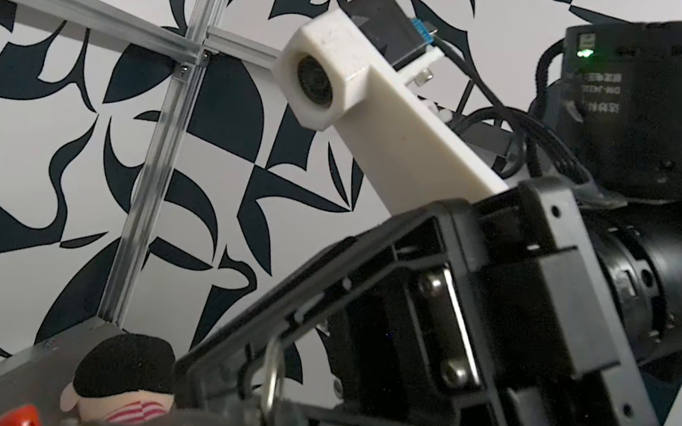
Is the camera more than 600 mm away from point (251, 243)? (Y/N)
Y.

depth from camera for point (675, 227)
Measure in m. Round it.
0.20

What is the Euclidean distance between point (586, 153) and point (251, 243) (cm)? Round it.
61

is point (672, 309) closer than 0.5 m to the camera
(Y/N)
Y.

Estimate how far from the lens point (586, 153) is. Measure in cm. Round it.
20

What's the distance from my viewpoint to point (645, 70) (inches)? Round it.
7

